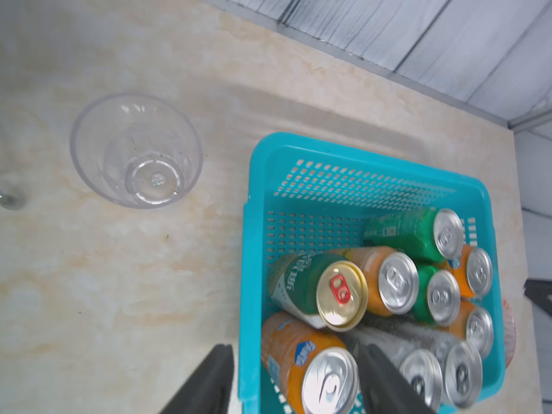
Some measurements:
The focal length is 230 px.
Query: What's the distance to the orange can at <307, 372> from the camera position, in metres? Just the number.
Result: 0.171
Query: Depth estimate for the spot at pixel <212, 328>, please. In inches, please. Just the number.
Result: 10.1
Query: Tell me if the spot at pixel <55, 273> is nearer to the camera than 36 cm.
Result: yes
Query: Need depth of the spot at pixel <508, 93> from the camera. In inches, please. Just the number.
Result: 19.0
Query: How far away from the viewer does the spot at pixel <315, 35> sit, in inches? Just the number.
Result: 14.5
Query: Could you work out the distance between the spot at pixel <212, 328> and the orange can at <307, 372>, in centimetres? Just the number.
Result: 12.7
